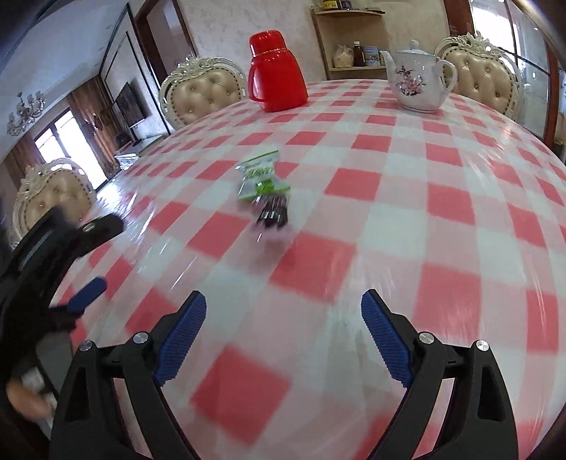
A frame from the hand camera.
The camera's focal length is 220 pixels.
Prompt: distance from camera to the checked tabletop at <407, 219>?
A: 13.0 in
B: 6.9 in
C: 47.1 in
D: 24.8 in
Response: B: 6.9 in

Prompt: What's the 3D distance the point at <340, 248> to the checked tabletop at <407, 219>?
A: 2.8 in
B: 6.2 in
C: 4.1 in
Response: A: 2.8 in

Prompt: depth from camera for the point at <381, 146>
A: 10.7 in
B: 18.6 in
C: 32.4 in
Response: A: 10.7 in

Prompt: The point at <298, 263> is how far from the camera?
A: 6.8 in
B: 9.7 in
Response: A: 6.8 in

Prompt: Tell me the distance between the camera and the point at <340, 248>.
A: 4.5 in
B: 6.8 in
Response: B: 6.8 in

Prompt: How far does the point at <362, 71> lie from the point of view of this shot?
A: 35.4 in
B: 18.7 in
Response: A: 35.4 in

